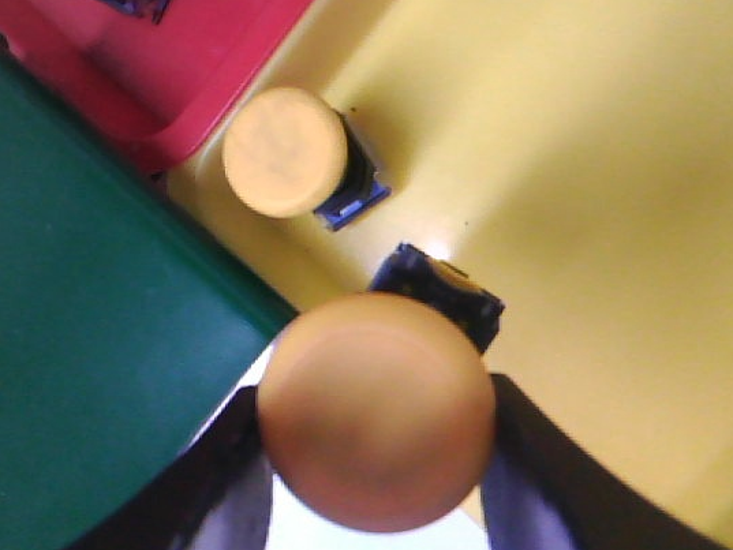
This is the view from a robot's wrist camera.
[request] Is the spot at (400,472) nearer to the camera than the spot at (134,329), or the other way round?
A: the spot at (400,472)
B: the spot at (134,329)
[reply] A
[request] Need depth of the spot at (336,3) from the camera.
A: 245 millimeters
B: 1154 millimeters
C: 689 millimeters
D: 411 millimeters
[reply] A
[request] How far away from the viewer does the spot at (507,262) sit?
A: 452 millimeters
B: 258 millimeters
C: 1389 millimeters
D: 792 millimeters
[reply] B
